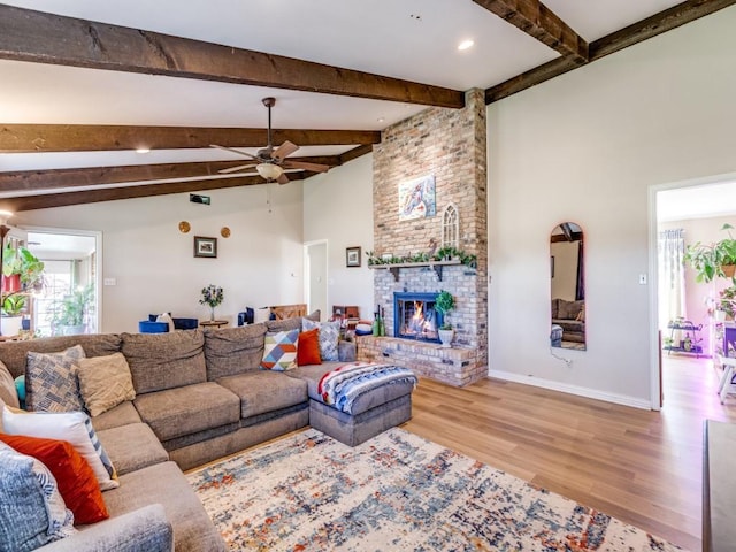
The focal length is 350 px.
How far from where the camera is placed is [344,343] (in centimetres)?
393

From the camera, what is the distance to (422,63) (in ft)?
12.7

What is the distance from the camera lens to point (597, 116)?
12.9 ft

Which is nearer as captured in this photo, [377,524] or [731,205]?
[377,524]

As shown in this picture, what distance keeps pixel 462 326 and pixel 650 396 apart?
6.82 feet

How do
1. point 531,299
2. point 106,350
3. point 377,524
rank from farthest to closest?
point 531,299, point 106,350, point 377,524

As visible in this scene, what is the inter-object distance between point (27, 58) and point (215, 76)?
114 cm

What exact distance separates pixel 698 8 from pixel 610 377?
3.64 metres

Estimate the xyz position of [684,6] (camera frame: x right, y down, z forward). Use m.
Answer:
(2.95, -2.51, 3.29)

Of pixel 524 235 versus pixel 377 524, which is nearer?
pixel 377 524

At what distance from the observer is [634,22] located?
140 inches

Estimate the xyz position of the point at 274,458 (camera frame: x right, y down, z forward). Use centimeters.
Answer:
(-71, 137, 266)

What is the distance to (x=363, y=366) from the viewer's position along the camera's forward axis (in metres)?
3.28

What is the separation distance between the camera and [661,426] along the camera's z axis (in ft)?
10.5

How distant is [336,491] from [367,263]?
4.55 m

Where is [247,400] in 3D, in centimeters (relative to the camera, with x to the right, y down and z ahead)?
(-94, 97, 276)

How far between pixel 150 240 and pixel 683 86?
750 centimetres

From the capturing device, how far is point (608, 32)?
146 inches

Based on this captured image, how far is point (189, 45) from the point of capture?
9.01 feet

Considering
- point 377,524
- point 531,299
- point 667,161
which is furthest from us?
point 531,299

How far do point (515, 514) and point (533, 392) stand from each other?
2.40 meters

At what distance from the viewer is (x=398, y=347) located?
5266mm

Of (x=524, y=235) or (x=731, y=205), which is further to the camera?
(x=731, y=205)
